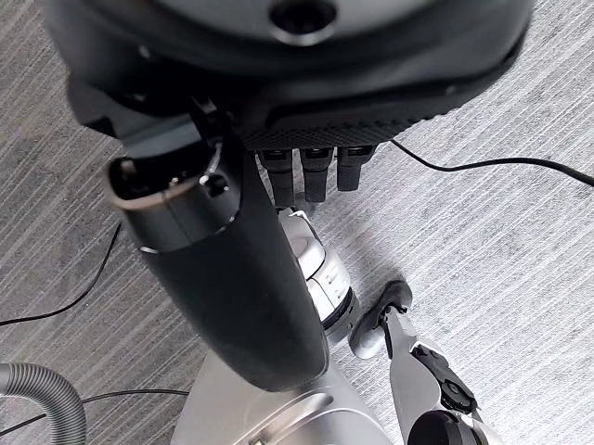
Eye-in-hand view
(1) Not the pixel distance, the real one: how far is the spot at 128,412 from the spot at 528,223? Use millimeters. No need to be exact. Reply in plain English.
Solution: The vector from the spot at 128,412 to the spot at 528,223 has a length of 1030 millimeters.
(2) What is the distance between the camera and the spot at 128,412? Use millimeters. No need to be exact. Reply in plain English.
Solution: In this image, the depth of the spot at 128,412 is roughly 703 millimeters.
(3) How far are the spot at 556,313 and the spot at 126,282 from each other? Use millimeters. No need to be exact. Reply in plain English.
Solution: The distance from the spot at 556,313 to the spot at 126,282 is 977 millimeters.
(4) What's the camera's distance to the spot at 347,129? Use millimeters. No need to be exact. Reply in plain English.
Solution: The estimated depth of the spot at 347,129 from the camera is 72 millimeters.
